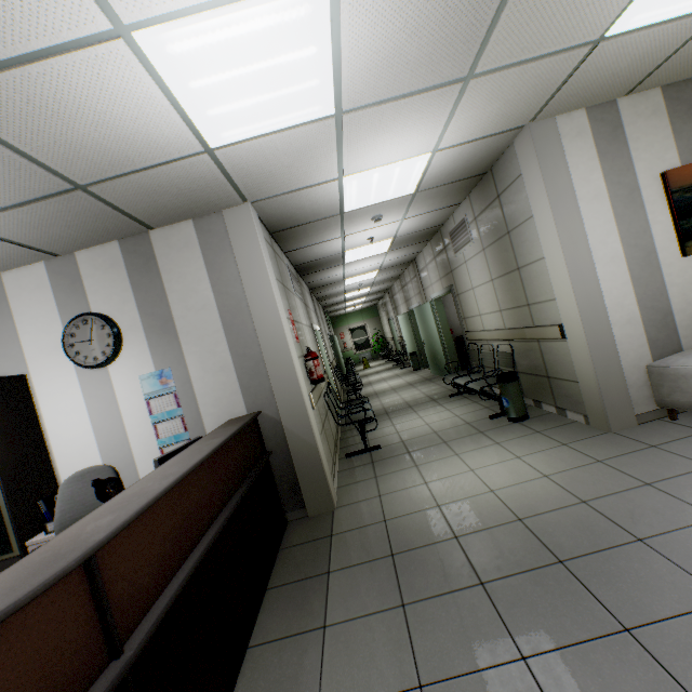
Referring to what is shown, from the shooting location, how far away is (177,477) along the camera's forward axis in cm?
182

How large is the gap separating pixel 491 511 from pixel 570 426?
75.0 inches

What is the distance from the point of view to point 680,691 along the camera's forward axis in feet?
4.40

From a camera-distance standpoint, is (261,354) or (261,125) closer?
(261,125)

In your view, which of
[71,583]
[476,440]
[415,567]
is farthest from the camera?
[476,440]

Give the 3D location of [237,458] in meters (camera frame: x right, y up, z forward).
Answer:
(-0.89, -0.92, 2.82)

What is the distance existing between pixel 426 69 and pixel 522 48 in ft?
2.34

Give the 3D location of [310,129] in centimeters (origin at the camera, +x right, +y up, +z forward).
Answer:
(-27, 166, 265)

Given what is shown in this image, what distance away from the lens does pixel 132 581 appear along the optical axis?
4.67 ft

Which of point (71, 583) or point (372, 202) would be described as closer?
point (71, 583)

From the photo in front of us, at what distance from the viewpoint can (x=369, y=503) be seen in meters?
3.53

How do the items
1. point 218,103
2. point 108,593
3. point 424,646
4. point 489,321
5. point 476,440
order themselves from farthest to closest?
1. point 489,321
2. point 476,440
3. point 218,103
4. point 424,646
5. point 108,593

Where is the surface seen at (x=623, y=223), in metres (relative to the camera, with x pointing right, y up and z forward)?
(2.87, 1.27, 3.58)

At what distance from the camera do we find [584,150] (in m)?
3.57

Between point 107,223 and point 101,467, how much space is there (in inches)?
86.3

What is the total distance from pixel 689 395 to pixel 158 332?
17.1ft

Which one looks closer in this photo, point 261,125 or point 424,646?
point 424,646

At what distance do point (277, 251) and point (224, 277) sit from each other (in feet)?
4.92

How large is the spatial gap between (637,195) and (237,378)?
15.0 feet

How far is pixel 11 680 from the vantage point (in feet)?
3.18

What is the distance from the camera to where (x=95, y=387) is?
3611mm

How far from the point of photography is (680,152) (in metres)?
3.57

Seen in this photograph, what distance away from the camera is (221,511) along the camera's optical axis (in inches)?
91.0
